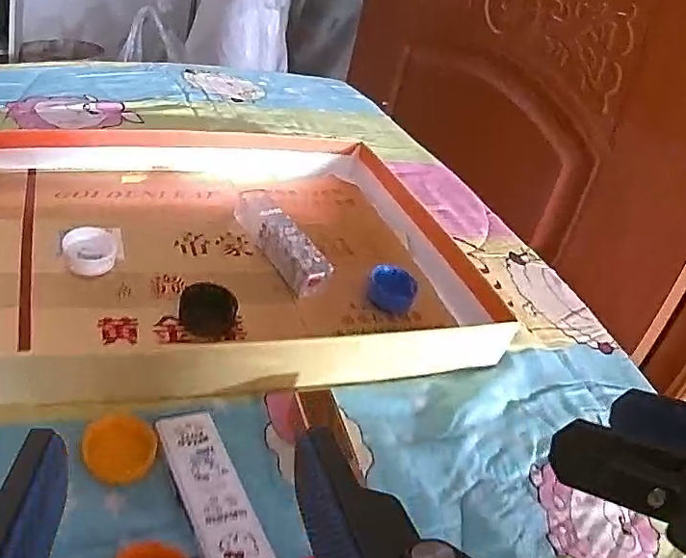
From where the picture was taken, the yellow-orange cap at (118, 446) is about 22 centimetres away.
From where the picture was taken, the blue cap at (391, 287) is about 36 centimetres away.
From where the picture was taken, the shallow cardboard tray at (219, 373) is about 26 centimetres away.
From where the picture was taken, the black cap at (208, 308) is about 30 centimetres away.
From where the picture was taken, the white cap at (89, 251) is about 30 centimetres away.
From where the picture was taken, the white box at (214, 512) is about 21 centimetres away.
